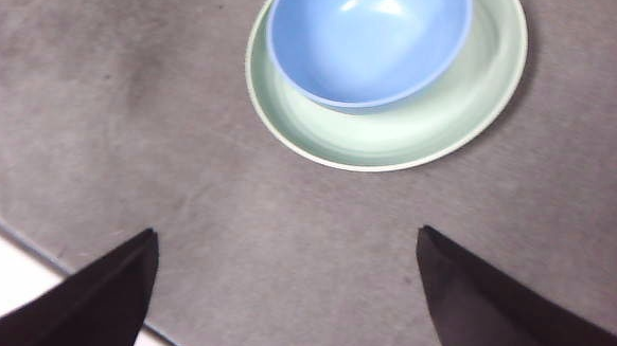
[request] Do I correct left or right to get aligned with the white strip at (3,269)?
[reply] Left
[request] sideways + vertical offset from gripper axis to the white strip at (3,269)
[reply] Left 23.1cm / down 17.6cm
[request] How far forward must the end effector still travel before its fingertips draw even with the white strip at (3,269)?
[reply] Roughly 21.9cm
